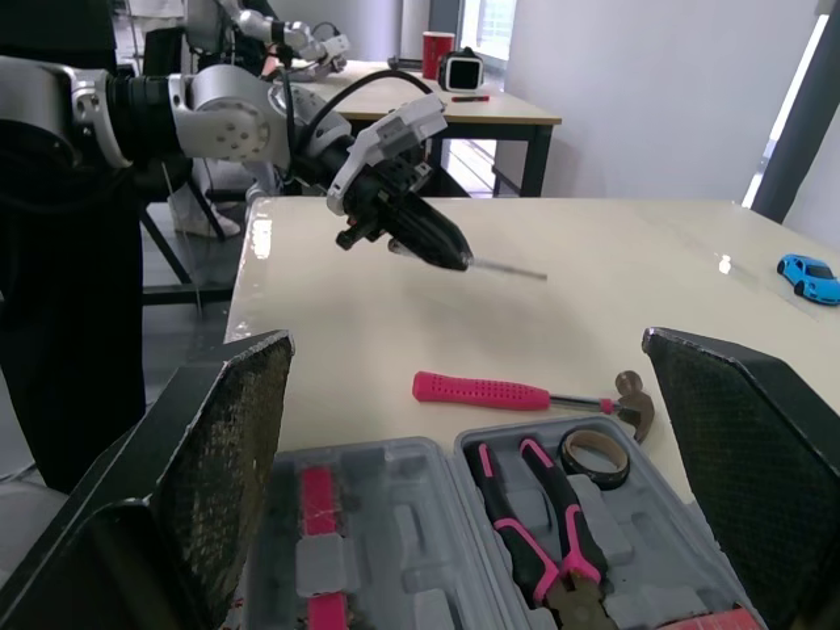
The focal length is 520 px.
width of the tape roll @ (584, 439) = 4.2cm.
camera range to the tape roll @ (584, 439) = 33.1cm.
